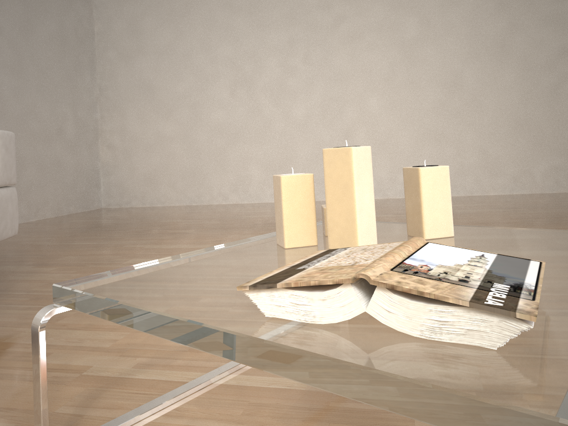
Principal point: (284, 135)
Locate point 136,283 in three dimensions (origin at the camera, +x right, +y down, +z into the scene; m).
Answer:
(-0.21, 0.22, 0.71)

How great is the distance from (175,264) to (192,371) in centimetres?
30

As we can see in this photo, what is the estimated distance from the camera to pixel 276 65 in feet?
15.4

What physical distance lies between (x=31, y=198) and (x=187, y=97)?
168 cm

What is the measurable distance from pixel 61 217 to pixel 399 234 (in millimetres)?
4080

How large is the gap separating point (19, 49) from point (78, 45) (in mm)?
795

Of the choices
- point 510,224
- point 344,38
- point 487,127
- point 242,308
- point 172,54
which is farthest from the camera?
point 172,54

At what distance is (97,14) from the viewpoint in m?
5.22

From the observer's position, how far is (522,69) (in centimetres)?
411

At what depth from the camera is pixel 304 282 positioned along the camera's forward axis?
0.49 m

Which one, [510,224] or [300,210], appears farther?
[510,224]

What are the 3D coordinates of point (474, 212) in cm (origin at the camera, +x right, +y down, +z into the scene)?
(122, 49, 310)

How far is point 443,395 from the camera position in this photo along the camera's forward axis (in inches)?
13.6

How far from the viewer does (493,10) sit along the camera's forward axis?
4.19 m

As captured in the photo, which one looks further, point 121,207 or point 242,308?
point 121,207

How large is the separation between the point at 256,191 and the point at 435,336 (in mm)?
4303

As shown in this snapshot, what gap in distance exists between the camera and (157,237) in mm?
2842

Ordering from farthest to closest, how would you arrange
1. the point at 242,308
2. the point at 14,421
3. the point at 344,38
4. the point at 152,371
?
the point at 344,38, the point at 152,371, the point at 14,421, the point at 242,308

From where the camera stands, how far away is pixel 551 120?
4042mm

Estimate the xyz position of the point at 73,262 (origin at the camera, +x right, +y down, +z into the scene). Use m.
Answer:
(-0.96, 0.58, 2.22)

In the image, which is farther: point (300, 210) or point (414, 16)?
point (414, 16)

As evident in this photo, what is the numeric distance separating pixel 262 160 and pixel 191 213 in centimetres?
95

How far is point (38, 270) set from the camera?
2.07 m
